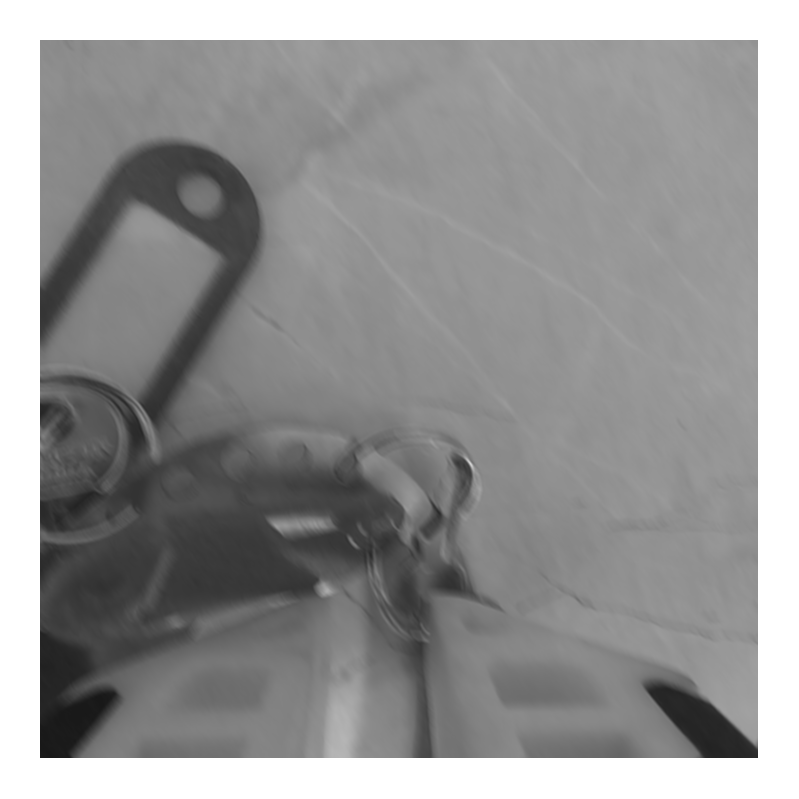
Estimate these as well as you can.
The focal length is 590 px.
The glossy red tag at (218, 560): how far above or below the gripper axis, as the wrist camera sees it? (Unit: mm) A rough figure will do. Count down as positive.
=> -21
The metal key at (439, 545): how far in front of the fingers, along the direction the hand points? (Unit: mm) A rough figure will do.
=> 11
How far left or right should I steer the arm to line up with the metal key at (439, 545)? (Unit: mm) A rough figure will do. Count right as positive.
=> 10
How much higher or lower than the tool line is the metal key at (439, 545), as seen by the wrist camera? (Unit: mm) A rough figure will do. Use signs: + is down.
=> -7
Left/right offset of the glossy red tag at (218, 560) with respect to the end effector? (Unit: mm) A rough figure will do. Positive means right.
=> -21
